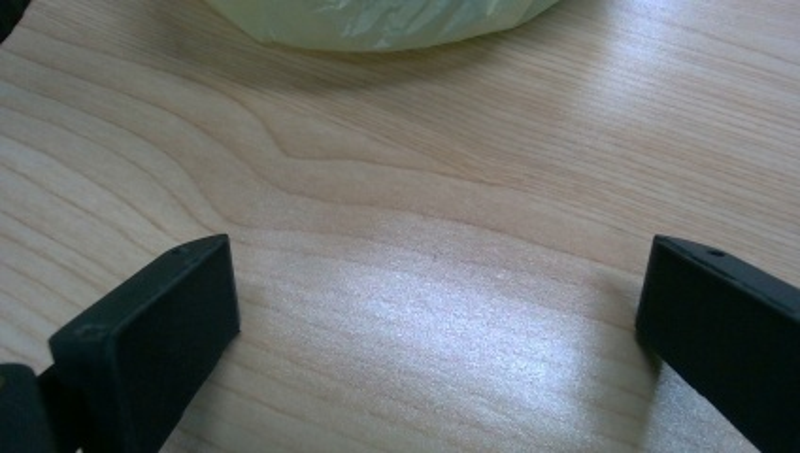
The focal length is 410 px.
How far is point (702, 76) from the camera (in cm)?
13.1
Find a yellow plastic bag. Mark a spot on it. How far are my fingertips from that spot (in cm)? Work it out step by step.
Where the fingertips would meet: at (431, 250), depth: about 11.2 cm
Yellow plastic bag: at (353, 25), depth: about 10.8 cm
Ahead = object depth - fingertip depth = 10.8 - 11.2 = -0.4 cm
Right of the fingertips: about -2.1 cm
Down from the fingertips: about -6.0 cm
Straight-line distance = sqrt(ahead^2 + right^2 + down^2) = sqrt((-0.4)^2 + (-2.1)^2 + (-6.0)^2) = 6.4 cm
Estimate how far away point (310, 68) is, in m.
0.13
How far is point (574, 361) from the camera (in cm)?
9.3
